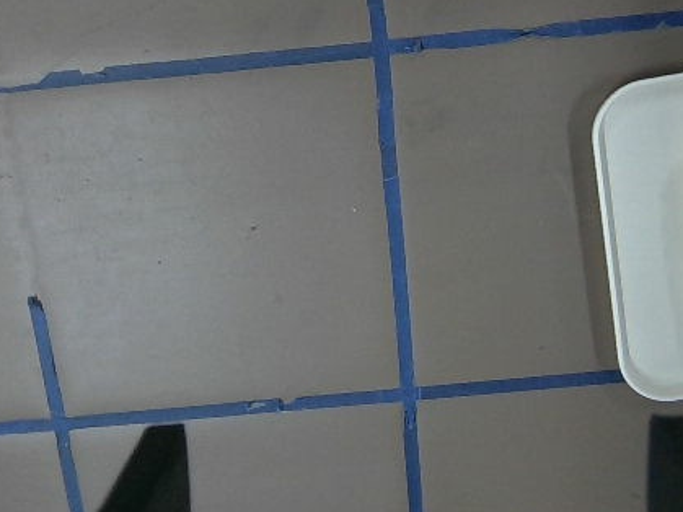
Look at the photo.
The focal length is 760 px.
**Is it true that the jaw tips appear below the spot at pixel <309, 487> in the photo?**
No.

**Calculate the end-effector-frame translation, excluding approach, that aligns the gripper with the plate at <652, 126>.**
Getting the TCP in line with the plate at <652, 126> takes 17.4cm to the right and 4.5cm up.

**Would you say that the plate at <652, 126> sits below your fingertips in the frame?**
No.

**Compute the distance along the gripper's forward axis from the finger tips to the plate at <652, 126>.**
Depth-wise, along the approach, the plate at <652, 126> lies in front of the fingers by 32.7cm.

